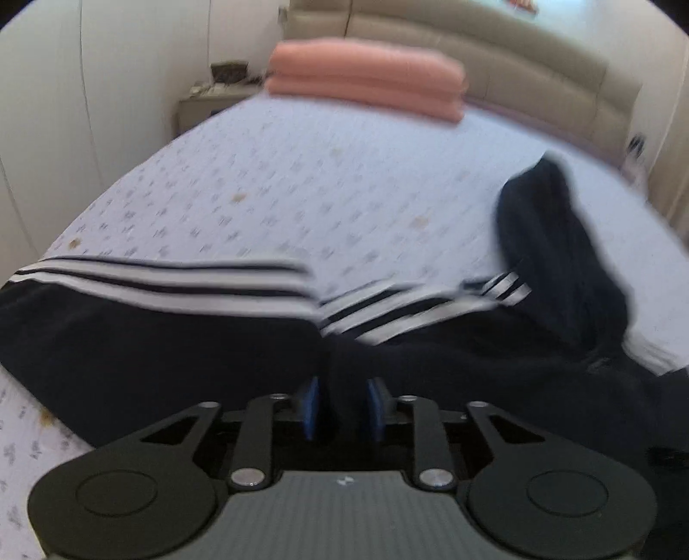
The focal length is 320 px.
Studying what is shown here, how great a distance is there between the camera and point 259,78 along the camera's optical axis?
4.513 ft

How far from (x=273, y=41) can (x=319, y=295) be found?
176.9 cm

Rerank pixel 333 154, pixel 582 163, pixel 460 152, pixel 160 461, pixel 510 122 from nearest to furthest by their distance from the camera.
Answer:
pixel 160 461 → pixel 333 154 → pixel 460 152 → pixel 582 163 → pixel 510 122

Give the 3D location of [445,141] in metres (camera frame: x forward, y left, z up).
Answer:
(0.674, -0.228, 0.394)

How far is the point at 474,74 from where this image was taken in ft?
3.688

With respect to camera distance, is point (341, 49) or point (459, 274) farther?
point (341, 49)

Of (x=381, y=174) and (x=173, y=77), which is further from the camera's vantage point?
(x=173, y=77)

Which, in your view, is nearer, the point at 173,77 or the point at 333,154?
the point at 333,154

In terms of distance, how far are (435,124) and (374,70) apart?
0.254 m

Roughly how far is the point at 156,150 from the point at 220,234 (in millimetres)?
1408

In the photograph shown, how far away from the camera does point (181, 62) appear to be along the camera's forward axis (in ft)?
3.660

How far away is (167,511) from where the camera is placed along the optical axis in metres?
0.047

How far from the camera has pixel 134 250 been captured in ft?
0.889

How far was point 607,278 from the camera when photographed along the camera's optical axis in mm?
311

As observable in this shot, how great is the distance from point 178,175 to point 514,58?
5.153 feet

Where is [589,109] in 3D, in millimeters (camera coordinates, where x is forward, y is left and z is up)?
(1097, -1262, 1037)

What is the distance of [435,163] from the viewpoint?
53.7 centimetres

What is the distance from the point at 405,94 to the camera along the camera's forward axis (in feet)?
2.670

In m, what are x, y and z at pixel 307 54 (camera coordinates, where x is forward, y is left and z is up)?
(0.751, 0.125, 0.759)

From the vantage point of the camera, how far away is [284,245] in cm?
30.4

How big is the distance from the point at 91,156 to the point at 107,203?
0.939 meters

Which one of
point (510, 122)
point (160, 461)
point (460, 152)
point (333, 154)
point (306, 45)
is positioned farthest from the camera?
point (510, 122)

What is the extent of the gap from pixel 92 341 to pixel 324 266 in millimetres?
202
